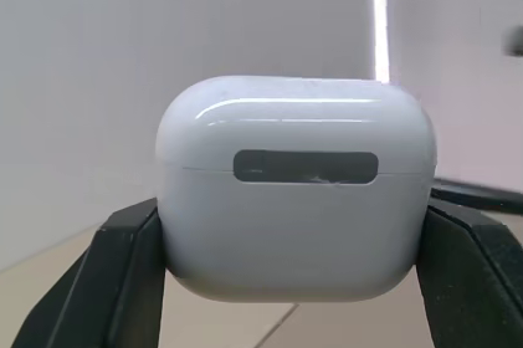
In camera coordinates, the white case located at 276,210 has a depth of 8.4 cm.
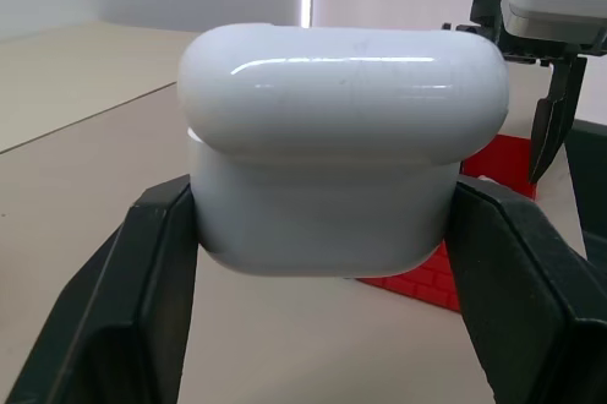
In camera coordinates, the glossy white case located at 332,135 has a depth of 7.1 cm.
